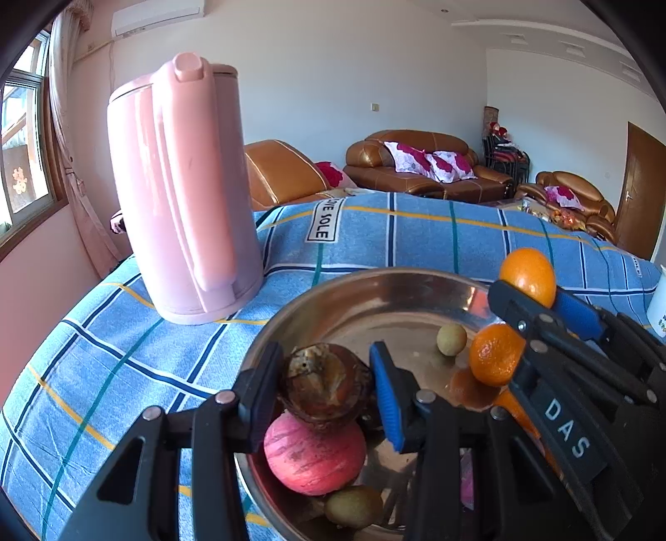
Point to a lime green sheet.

lime green sheet not visible

Compute the depth of the surface at (468, 158) in camera coordinates. Roughly is fine. Spell it out.

two hundred seventy-four centimetres

Could you estimate how far the tall pink kettle is from the camera? Roughly is fine. Spell it out.

eleven centimetres

Can you see a small pale fruit? Yes or no?

yes

Need depth of the steel bowl at (375, 291) from the camera. Roughly is fine. Spell it out.

twenty-two centimetres

